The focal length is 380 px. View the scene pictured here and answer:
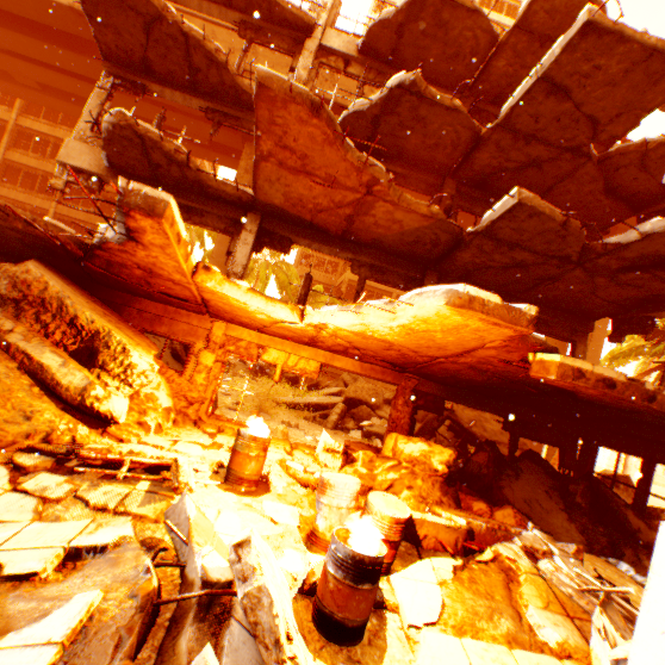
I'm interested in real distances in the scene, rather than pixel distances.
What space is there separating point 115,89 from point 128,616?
12296 millimetres

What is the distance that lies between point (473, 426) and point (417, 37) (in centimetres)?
1214

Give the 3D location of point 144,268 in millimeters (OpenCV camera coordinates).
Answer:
(-3400, -1146, 6738)

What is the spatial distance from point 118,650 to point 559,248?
30.8 ft

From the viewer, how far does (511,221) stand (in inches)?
310

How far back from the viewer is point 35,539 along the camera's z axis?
3119 millimetres

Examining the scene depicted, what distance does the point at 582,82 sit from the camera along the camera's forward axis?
793 centimetres

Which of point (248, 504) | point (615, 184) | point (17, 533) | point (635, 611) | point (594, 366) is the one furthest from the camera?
point (615, 184)

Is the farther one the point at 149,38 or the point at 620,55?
the point at 149,38

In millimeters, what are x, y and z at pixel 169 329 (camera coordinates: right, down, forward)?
(-3935, -65, 8997)

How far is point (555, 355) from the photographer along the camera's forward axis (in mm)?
5569

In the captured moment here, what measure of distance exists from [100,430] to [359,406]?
35.4 feet

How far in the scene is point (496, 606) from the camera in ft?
14.7

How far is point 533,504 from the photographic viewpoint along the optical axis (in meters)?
7.81

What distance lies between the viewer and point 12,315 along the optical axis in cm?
600

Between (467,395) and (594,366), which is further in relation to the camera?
(467,395)

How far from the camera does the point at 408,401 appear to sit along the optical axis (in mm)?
9704

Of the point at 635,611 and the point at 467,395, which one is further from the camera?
the point at 467,395

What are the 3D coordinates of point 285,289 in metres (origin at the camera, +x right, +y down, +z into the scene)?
(-3.44, -3.10, 27.31)

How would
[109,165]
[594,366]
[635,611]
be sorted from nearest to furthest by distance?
[635,611]
[594,366]
[109,165]

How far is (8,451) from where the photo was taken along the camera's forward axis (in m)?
4.91

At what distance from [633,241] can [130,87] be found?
12.5 metres

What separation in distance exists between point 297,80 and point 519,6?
44.9 m
